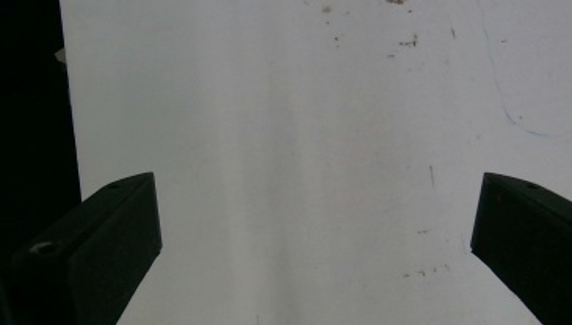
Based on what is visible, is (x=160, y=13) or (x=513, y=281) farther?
(x=160, y=13)

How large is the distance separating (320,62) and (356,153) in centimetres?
6.9

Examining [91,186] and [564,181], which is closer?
[91,186]

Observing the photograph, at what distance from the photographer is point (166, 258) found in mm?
221

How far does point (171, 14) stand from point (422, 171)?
0.21m

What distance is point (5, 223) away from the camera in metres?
0.34

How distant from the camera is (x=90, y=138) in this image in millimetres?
226

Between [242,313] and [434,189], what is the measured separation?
15.6 cm

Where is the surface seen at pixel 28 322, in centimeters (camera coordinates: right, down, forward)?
(-4.4, 2.7, 5.7)

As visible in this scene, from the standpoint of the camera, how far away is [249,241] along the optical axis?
0.23 meters

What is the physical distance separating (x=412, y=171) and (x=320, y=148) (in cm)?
6.7

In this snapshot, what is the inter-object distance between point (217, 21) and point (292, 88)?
0.07 meters

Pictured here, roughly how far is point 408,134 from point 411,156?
0.02 meters

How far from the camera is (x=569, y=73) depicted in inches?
9.96

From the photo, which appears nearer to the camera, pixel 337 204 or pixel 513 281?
pixel 513 281

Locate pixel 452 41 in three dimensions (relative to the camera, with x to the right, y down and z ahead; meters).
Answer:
(0.122, -0.088, 0.249)

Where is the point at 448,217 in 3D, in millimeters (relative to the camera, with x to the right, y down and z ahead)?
(113, 38, 236)

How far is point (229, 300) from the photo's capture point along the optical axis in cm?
22.1

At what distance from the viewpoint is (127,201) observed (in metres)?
0.08

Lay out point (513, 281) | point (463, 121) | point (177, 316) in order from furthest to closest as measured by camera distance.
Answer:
point (463, 121)
point (177, 316)
point (513, 281)

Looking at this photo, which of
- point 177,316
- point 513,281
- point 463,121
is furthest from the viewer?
point 463,121

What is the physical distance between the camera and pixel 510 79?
25.0cm

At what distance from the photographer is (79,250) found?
62 millimetres
